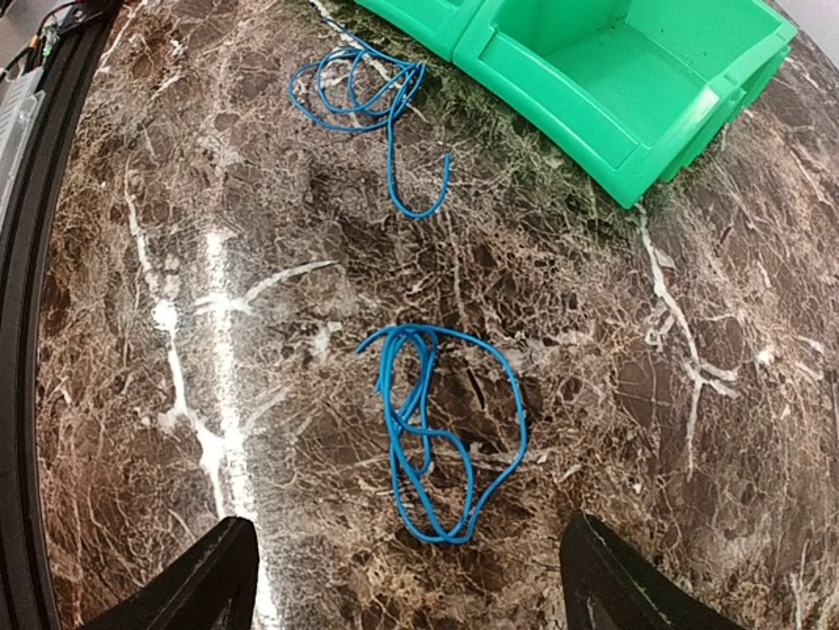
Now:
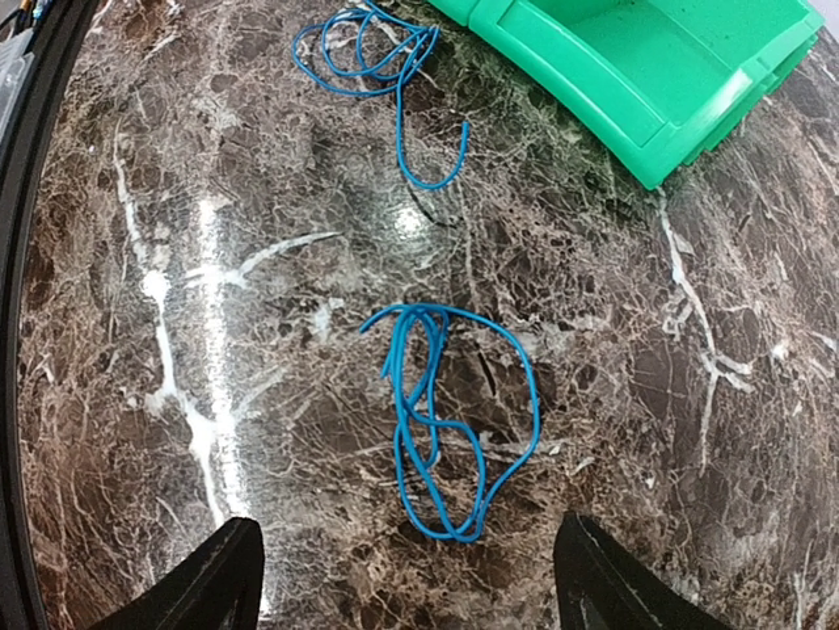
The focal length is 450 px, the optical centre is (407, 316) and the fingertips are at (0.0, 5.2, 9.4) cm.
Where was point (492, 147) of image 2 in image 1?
[478, 176]
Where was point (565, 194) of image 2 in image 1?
[548, 217]
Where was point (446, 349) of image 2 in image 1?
[437, 367]
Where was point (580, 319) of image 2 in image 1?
[563, 335]
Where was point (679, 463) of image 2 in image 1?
[666, 469]
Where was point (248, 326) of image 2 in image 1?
[253, 349]
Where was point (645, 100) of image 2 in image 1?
[618, 123]
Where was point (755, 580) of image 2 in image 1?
[750, 581]
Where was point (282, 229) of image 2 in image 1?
[283, 258]
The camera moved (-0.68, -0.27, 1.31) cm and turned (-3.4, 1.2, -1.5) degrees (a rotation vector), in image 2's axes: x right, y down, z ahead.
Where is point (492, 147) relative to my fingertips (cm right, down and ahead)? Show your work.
Match in image 1: (478, 176)
Lens distortion: too large to triangulate
Depth ≈ 19.8 cm
Right of the camera ≈ 4.0 cm
Down from the camera ≈ -7.9 cm
From the fingertips = (right, down, depth) - fingertips = (4.0, -7.9, 19.8) - (0.0, 5.2, 9.4) = (4.0, -13.1, 10.4) cm
Would the fingertips close on that exact spot? no
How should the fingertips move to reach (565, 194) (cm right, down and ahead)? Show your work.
Match in image 1: (548, 217)
Lens distortion: too large to triangulate
Depth ≈ 19.1 cm
Right of the camera ≈ 7.2 cm
Down from the camera ≈ -5.5 cm
From the fingertips = (right, down, depth) - fingertips = (7.2, -5.5, 19.1) - (0.0, 5.2, 9.4) = (7.2, -10.7, 9.7) cm
Would the fingertips close on that exact spot? no
